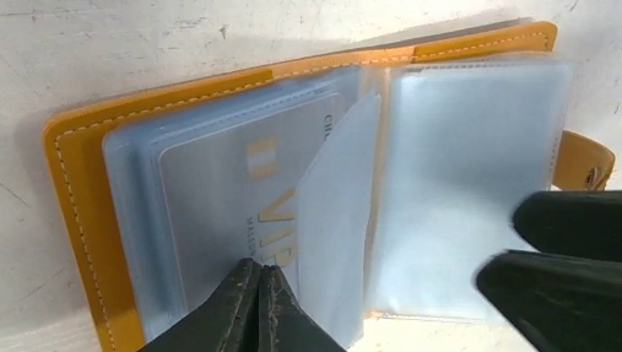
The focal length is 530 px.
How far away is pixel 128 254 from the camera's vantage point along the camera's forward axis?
0.130 m

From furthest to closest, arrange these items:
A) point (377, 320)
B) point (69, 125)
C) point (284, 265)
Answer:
point (377, 320)
point (284, 265)
point (69, 125)

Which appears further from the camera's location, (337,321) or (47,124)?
(337,321)

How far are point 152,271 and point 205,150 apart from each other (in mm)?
34

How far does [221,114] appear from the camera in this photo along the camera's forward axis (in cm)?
12.9

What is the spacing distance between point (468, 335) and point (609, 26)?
0.154 metres

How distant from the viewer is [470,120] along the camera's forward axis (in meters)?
0.163

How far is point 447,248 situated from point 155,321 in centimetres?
9.7

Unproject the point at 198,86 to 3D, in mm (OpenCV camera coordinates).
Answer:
(-28, -22, 130)

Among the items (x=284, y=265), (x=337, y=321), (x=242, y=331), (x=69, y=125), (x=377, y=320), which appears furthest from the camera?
(x=377, y=320)

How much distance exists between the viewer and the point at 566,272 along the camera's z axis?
0.124 m

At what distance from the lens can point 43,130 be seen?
11.4 cm

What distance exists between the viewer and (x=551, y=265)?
0.128 m

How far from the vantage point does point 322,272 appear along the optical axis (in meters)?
0.165

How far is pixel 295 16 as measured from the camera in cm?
13.8

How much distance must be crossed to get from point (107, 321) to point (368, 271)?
0.087 meters

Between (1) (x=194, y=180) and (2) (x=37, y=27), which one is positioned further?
(1) (x=194, y=180)

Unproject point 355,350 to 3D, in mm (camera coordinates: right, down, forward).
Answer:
(19, 74, 223)

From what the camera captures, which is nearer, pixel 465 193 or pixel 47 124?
pixel 47 124

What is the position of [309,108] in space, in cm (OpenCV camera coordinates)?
(-0.1, -1.8, 14.2)

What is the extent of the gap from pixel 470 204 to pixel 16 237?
0.131 m

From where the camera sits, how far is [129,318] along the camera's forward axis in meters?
0.143
